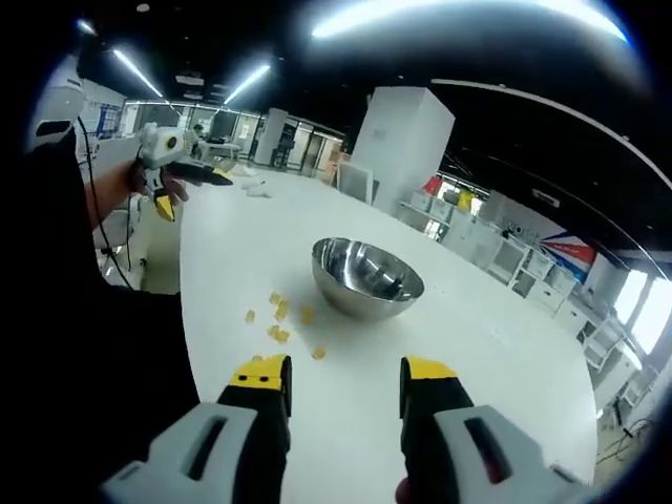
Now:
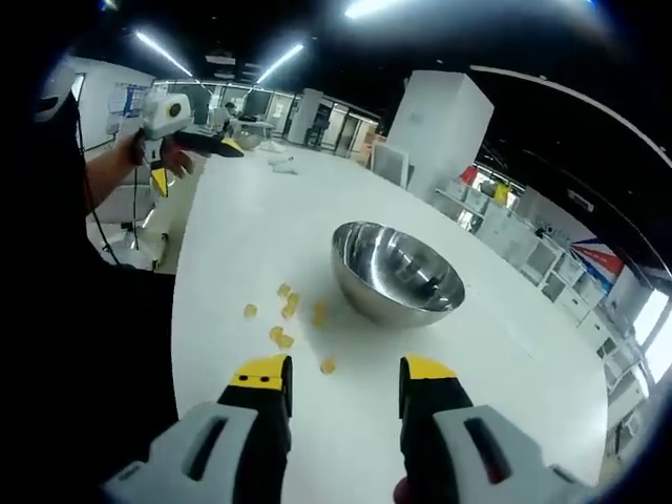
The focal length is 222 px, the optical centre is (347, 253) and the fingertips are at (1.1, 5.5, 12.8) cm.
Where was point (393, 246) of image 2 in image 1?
[361, 256]
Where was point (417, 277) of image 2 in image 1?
[383, 280]
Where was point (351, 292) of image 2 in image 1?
[331, 295]
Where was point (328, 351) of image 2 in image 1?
[317, 343]
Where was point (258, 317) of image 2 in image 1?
[256, 321]
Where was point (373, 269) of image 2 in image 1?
[346, 276]
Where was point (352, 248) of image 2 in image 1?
[327, 259]
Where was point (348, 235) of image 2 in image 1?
[323, 249]
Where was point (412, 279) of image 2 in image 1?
[379, 282]
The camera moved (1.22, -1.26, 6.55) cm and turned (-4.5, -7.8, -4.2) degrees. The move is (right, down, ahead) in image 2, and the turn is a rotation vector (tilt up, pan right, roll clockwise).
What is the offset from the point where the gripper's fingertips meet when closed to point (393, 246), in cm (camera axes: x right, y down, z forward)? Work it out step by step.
Match in image 1: (361, 256)
Lens distortion: small
Without the rotation = (361, 256) rotated by (4.5, 7.8, 4.2) degrees = (392, 241)
Disparity in y = 241 - 246 = -5 px, too small to triangulate
Depth by eye ≈ 36.6 cm
Right of the camera = (x - centre x) * depth / focal length = (393 - 347) * 36.6 / 222 = 7.6 cm
Down from the camera = (y - centre y) * depth / focal length = (246 - 253) * 36.6 / 222 = -1.2 cm
From the fingertips = (right, down, depth) - fingertips = (7.6, -1.2, 36.6) - (1.1, 5.5, 12.8) = (6.5, -6.7, 23.8) cm
Would the fingertips close on that exact spot? no
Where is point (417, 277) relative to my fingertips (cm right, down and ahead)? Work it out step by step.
Match in image 1: (383, 280)
Lens distortion: too large to triangulate
Depth by eye ≈ 32.9 cm
Right of the camera ≈ 10.8 cm
Down from the camera ≈ 3.8 cm
From the fingertips = (right, down, depth) - fingertips = (10.8, 3.8, 32.9) - (1.1, 5.5, 12.8) = (9.7, -1.7, 20.1) cm
Would the fingertips close on that exact spot? no
